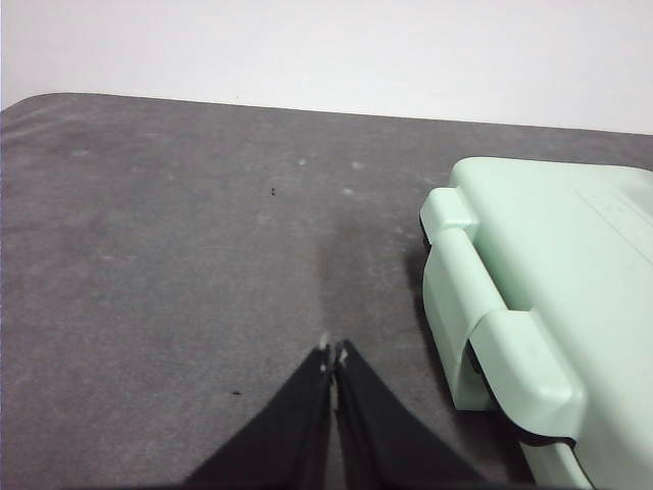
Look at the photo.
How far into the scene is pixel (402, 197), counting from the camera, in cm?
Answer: 47.4 cm
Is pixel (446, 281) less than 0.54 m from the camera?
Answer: Yes
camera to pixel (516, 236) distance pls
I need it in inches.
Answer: 9.8 in
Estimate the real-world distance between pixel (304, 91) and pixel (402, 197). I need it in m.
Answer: 0.297 m
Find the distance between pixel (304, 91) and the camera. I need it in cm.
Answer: 68.3 cm
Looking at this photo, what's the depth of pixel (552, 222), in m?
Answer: 0.263 m
